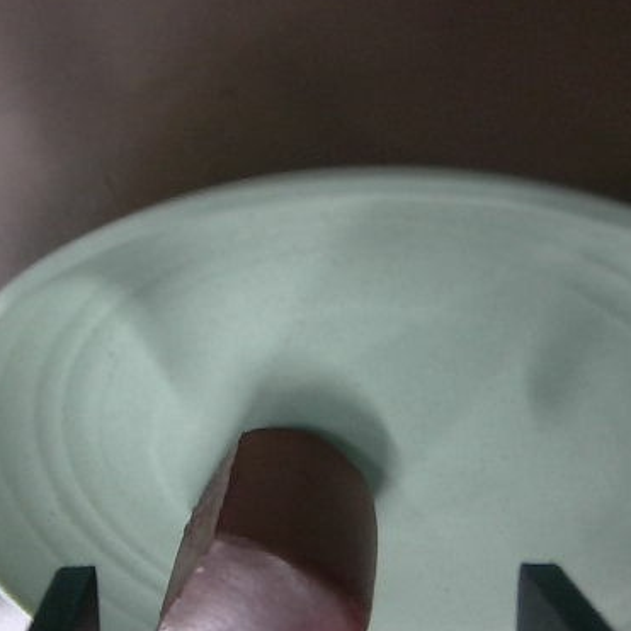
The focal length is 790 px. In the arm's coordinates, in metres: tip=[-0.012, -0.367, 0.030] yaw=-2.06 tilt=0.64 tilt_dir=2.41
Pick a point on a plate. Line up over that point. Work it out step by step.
Plate: pixel (541, 366)
Going straight down, the gripper lands at: (303, 593)
Gap right in the picture ≈ 0.041 m
Gap up in the picture ≈ 0.040 m
Picture right, in the arm's axes = (cos(yaw), sin(yaw)) = (cos(-2.06), sin(-2.06)) = (-0.470, -0.883)
Picture up, in the arm's axes = (-sin(yaw), cos(yaw)) = (0.883, -0.470)
Move = gap right × picture right + gap up × picture up = 0.041 × (-0.470, -0.883) + 0.040 × (0.883, -0.470) = (0.016, -0.055) m
New position = tip + move = (-0.012, -0.367) + (0.016, -0.055) = (0.004, -0.422) m
Length of the move = √(0.016² + (-0.055)²) = 0.057 m
Lined up before the move (within 0.02 m)? 0.057 ≥ 0.02, so no
